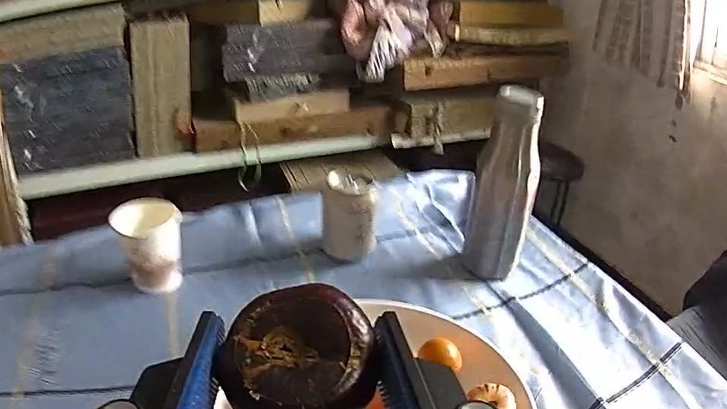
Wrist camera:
Q1. Give the true size of the paper cup along its longest axis. In m, please. Just the number.
A1. 0.10

Q2. How wide is the drink can, so I know how far to open the claw in m? Just the number.
A2. 0.06

Q3. Which of the two, the white fruit bowl or the paper cup, is further from the camera?
A3. paper cup

Q4. Which is nearest the camera out of the silver bottle and the dark purple-brown mangosteen?
A4. dark purple-brown mangosteen

